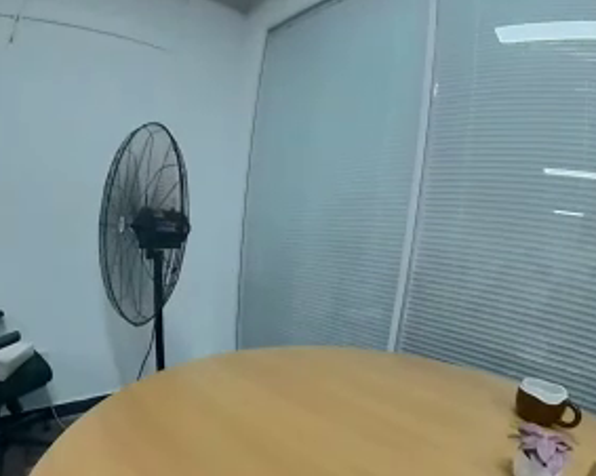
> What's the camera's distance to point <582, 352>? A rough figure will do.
67cm
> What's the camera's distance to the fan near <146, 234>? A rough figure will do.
115cm
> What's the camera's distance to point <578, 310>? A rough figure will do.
70cm
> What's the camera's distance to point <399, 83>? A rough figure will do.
124cm
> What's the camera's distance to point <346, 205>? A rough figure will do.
135cm
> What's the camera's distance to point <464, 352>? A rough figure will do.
92cm
